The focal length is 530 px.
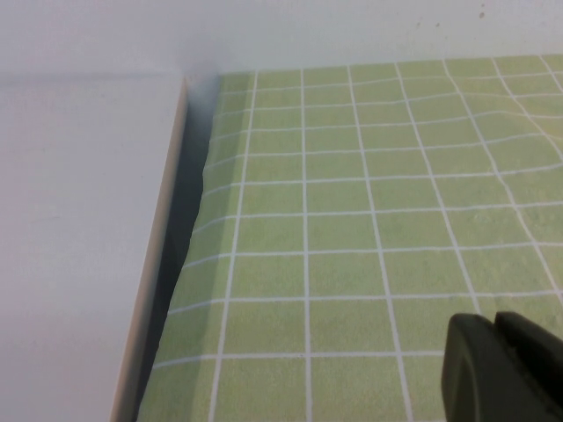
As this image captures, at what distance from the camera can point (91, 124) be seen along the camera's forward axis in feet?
1.66

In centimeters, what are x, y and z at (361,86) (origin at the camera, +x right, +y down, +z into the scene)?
(8.3, -13.1, 52.7)

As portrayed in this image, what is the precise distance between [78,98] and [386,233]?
0.36m

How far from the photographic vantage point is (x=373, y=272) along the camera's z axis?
0.33 meters

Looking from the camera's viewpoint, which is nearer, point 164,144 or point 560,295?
point 560,295

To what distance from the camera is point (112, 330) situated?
31.2 cm

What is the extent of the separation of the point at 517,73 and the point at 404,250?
28.9 cm

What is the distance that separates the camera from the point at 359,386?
0.27m

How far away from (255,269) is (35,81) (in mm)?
395

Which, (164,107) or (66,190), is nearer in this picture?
(66,190)

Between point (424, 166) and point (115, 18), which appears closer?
point (424, 166)

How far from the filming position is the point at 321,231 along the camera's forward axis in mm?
366

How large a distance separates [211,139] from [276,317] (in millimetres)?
221

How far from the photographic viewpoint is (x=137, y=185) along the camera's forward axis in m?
0.42

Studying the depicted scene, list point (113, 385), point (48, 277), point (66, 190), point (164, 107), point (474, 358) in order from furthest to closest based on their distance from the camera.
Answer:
point (164, 107) > point (66, 190) > point (48, 277) > point (113, 385) > point (474, 358)

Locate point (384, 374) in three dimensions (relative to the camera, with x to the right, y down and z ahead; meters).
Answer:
(0.056, 0.081, 0.279)

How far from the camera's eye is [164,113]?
0.51 meters

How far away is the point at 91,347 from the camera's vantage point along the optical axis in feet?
1.00

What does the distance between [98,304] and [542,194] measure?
1.006 feet

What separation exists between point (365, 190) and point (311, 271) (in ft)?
0.30

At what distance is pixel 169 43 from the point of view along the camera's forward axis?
552mm

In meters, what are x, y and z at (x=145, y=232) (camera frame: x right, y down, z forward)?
(-0.094, 0.010, 0.378)

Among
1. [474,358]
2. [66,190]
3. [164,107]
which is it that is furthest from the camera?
[164,107]
